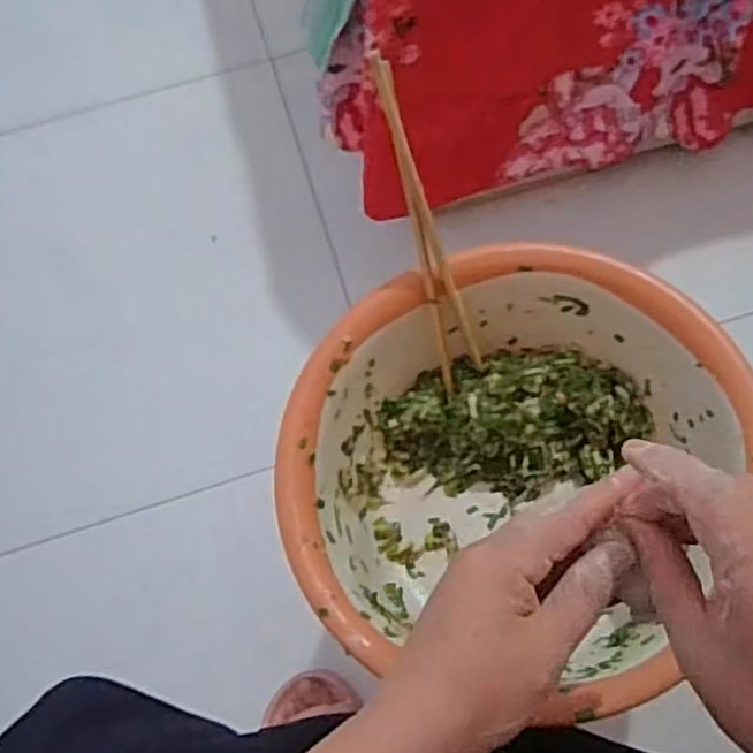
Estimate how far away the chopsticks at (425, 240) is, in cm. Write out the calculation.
Opposite edges: (373, 45), (453, 385)
Physical size ≈ 21.7 cm
Size in pixels = √((453 − 373)² + (385 − 45)²) = 349 px
Focal length ≈ 810 px
Depth = focal length × physical size / size in pixels = 810 × 21.7 / 349 = 50.4 cm
